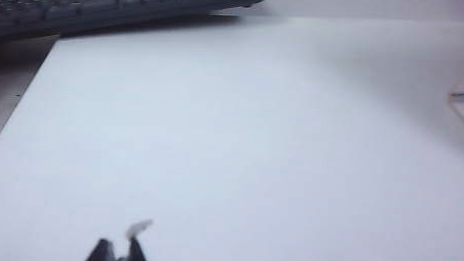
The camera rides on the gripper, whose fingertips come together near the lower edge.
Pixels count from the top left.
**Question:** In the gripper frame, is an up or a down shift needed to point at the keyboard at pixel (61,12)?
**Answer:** Down

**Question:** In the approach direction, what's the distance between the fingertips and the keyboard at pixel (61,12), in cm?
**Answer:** 35.1 cm

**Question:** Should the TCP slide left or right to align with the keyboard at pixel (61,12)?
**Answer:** Left

